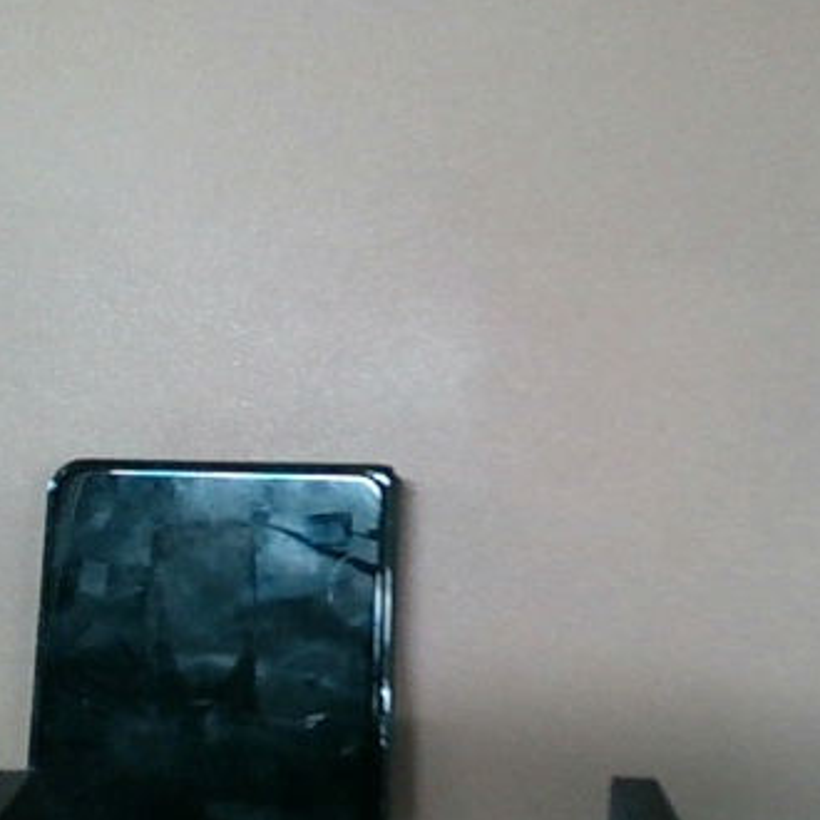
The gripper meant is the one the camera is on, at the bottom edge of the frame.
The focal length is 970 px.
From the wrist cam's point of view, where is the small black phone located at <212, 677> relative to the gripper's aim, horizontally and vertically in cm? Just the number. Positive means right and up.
-2.5, 1.3
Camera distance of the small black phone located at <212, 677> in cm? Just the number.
18.8
